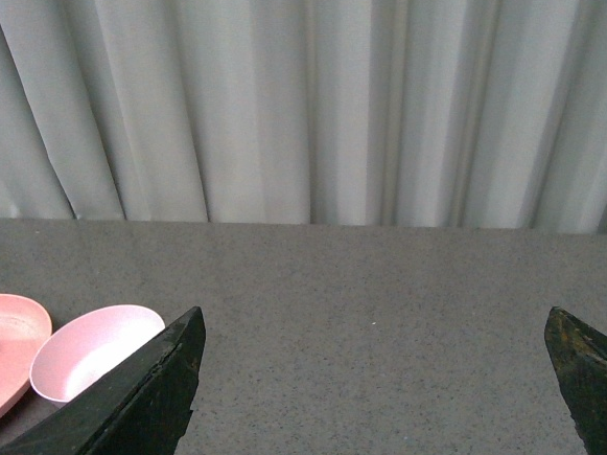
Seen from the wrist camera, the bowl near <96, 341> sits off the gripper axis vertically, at 26.6 cm down.
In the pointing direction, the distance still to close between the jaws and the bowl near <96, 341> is 24.7 cm.
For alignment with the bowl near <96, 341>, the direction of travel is left.
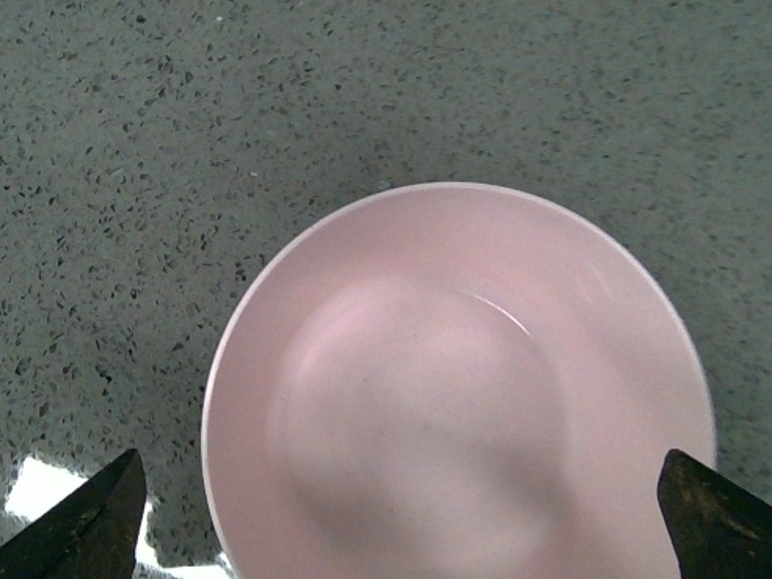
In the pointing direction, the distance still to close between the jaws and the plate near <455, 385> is 7.7 cm.
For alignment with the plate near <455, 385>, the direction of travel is right.
